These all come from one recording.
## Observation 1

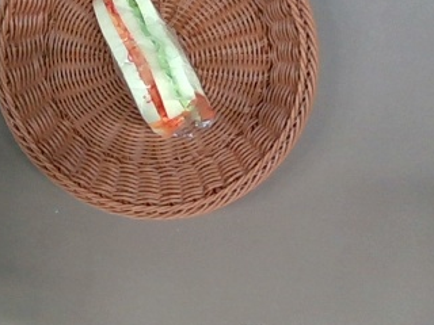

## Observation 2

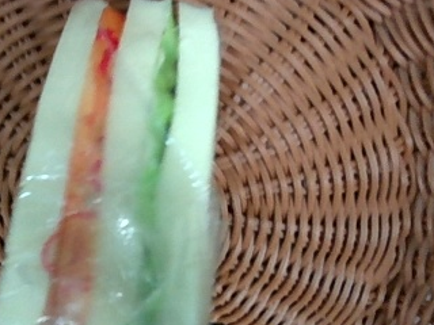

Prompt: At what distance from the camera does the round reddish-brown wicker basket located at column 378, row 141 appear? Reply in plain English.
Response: Around 0.201 m.

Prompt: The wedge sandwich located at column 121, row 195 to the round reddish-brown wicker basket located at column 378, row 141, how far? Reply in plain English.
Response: roughly 0.106 m

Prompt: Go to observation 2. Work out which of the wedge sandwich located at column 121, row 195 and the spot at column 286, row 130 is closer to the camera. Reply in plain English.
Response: The nearer one is the wedge sandwich located at column 121, row 195.

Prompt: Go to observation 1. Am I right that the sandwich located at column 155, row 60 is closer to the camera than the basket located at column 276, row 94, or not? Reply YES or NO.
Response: YES

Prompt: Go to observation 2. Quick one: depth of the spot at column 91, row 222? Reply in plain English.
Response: It's about 0.137 m away.

